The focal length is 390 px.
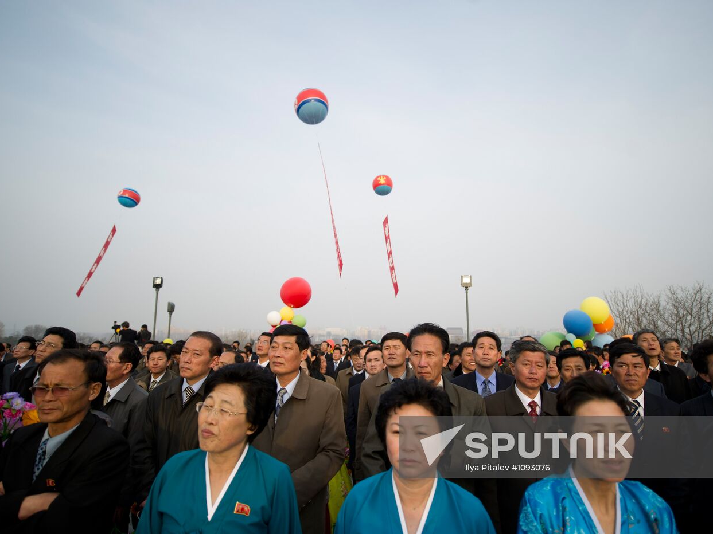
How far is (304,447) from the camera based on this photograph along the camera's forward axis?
318 centimetres

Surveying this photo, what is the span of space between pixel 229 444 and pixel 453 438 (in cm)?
159

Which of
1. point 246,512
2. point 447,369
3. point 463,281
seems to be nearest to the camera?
point 246,512

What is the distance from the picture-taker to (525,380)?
3397 mm

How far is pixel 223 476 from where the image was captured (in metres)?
2.21

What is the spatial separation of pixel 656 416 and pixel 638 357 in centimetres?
55

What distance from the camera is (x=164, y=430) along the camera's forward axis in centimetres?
342

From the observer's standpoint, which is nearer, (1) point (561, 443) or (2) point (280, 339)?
(1) point (561, 443)

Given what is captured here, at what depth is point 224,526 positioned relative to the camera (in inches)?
80.1

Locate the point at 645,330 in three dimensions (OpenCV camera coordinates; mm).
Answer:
(4477, 1000, 5897)

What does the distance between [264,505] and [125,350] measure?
127 inches

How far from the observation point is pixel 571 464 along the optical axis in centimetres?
198

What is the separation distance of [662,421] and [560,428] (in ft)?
4.96

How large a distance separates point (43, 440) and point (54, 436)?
0.06 metres

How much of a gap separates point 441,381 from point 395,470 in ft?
5.89

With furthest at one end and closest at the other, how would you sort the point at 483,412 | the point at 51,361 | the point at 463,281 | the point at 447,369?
the point at 463,281
the point at 447,369
the point at 483,412
the point at 51,361

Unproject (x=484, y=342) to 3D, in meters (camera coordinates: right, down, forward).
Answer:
(1.67, 1.00, 5.04)

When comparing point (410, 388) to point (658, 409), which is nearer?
point (410, 388)

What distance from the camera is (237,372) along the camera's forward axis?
2.41 meters

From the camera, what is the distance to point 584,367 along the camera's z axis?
14.7 feet

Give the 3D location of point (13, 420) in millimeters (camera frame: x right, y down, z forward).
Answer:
(-2451, 1107, 2885)

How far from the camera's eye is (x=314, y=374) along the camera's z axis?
25.1ft

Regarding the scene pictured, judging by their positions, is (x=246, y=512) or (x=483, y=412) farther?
(x=483, y=412)
